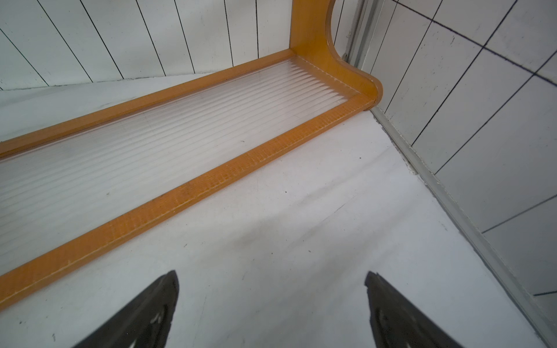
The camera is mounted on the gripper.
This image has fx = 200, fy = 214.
The z-distance from the camera to pixel [461, 259] is 168 millimetres.
A straight line from pixel [454, 191] to pixel [461, 259] would be 120 millimetres long.
Along the camera's viewing axis, pixel [349, 255] is 169 millimetres out.
The scene depth at pixel [257, 248] is 172 millimetres.
Pixel [401, 168] has a depth from the camera of 229 millimetres.
Relative to the camera, pixel [329, 155] sits at a depth of 239 millimetres.
